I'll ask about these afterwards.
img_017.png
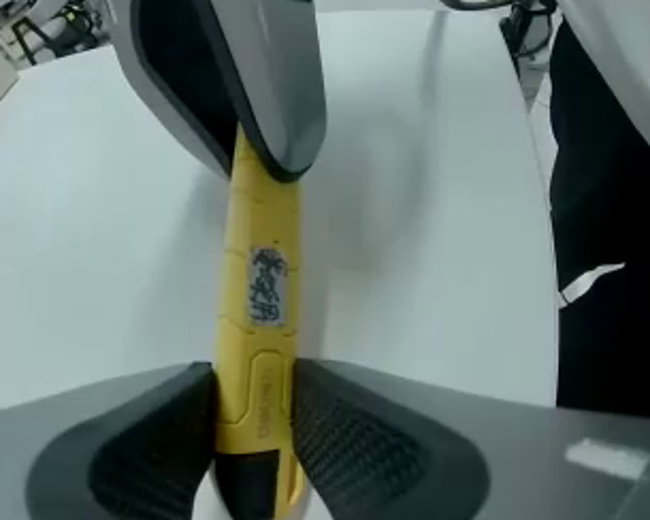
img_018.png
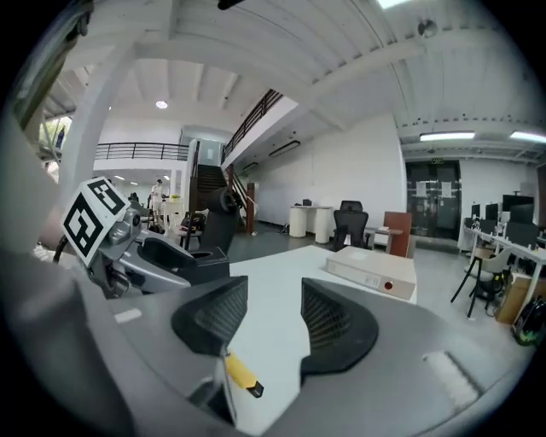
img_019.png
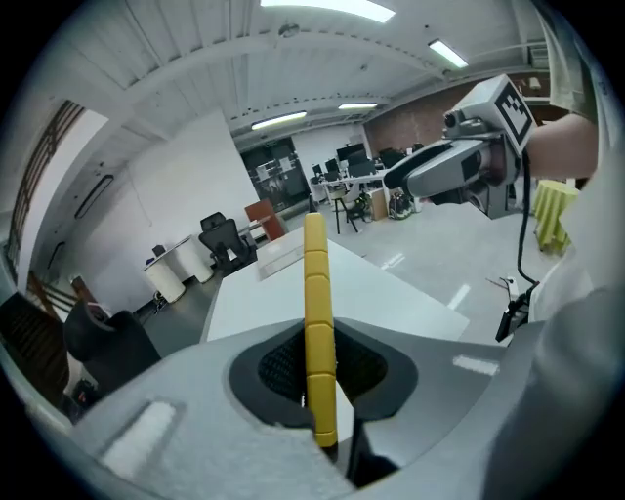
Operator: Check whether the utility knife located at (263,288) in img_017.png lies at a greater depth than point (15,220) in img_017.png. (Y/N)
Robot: N
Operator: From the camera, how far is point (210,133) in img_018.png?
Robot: 6.014 m, roughly.
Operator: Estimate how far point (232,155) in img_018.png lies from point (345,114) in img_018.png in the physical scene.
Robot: Best guess: 3.849 m.
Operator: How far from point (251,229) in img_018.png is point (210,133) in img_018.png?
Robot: ~6.374 m
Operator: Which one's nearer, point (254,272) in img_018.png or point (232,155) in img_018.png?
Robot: Point (254,272) in img_018.png sits closer.
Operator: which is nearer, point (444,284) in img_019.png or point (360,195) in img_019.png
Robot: point (444,284) in img_019.png
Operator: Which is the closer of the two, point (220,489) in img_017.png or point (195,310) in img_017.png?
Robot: The closer one is point (220,489) in img_017.png.
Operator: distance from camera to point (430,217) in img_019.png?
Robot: Looks like 1.956 m.
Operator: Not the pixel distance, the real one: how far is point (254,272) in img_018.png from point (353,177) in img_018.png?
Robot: I get 2.640 m.
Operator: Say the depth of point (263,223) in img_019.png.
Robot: Approximately 2.446 m.
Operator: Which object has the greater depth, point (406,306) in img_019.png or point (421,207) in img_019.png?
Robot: I think point (421,207) in img_019.png.
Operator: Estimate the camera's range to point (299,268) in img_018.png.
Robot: 0.503 m from the camera.
